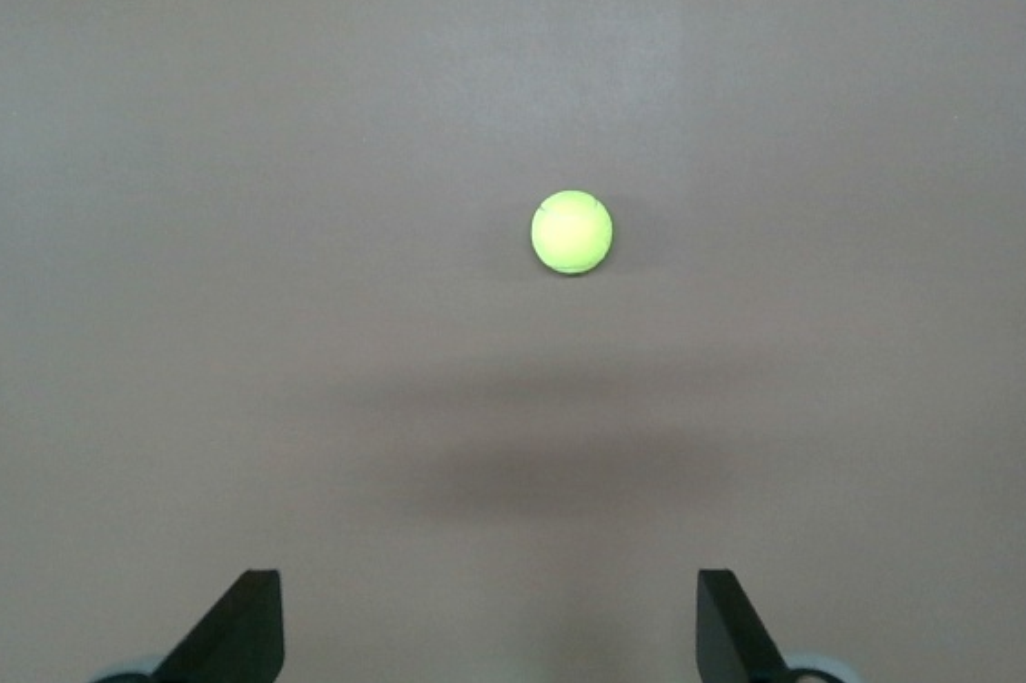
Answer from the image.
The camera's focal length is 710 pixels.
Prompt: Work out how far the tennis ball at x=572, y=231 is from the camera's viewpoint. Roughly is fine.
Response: 56 cm

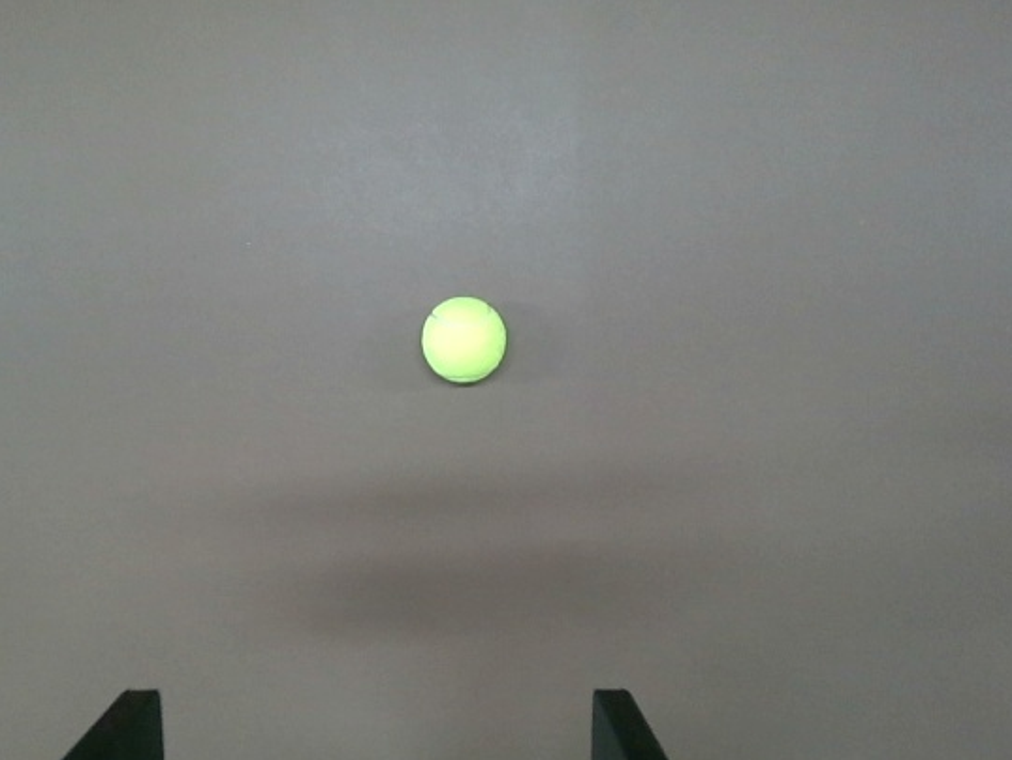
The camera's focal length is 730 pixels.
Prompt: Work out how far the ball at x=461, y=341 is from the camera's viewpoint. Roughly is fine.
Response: 56 cm

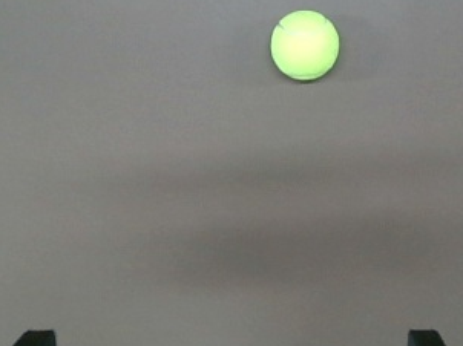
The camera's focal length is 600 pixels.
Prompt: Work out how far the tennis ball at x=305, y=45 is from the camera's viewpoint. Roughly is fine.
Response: 56 cm

